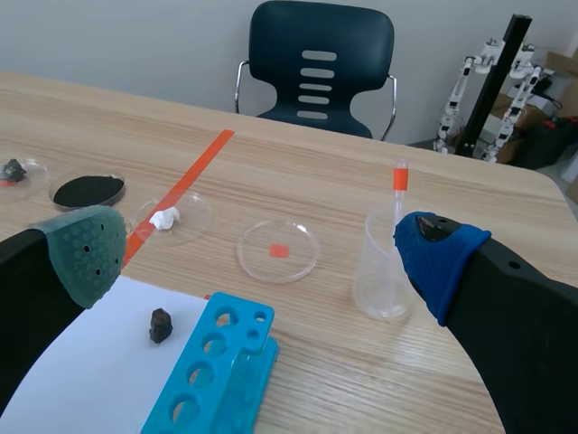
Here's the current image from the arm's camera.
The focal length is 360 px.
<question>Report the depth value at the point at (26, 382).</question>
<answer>approximately 28.1 cm</answer>
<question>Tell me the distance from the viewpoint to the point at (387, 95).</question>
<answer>approximately 168.1 cm</answer>
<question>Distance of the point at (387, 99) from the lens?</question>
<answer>approximately 169.8 cm</answer>
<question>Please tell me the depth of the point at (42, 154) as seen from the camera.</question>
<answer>approximately 51.3 cm</answer>
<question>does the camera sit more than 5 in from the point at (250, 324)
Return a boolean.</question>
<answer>true</answer>
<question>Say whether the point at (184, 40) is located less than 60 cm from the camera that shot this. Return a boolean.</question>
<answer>false</answer>
